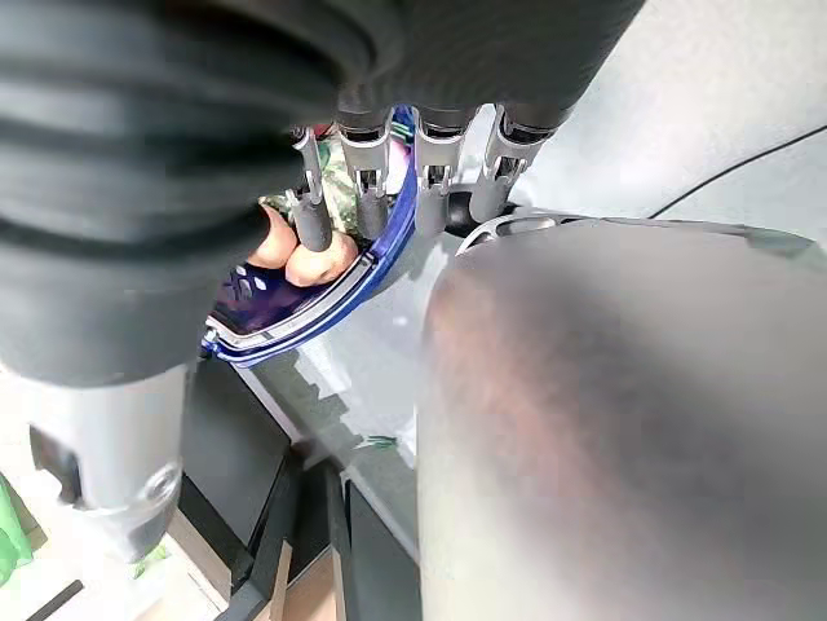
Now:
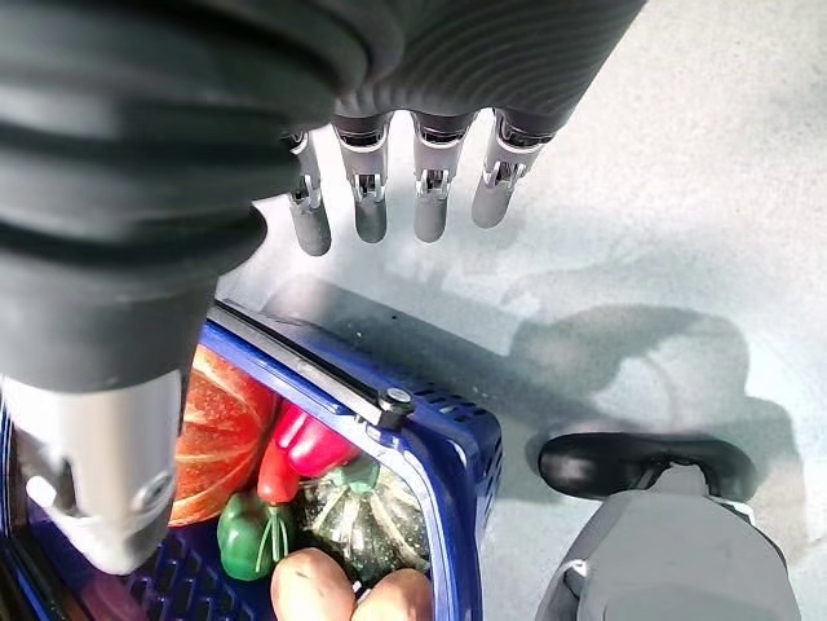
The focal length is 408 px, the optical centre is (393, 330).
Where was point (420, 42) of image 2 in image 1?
on the gripper
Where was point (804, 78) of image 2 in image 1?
out of view
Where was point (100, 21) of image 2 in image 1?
on the gripper
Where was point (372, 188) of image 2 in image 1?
on the gripper
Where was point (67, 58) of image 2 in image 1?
on the gripper
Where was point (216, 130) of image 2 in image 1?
on the gripper
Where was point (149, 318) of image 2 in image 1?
on the gripper
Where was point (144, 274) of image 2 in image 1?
on the gripper
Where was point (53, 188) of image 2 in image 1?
on the gripper
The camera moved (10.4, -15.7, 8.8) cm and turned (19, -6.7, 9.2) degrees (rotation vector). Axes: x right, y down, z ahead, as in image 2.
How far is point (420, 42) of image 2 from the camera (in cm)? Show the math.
Match in image 1: it moves with the camera, so can't triangulate
Depth ≈ 6.5 cm
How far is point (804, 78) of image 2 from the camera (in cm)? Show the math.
Match in image 1: out of view, so can't triangulate
Depth ≈ 46.2 cm
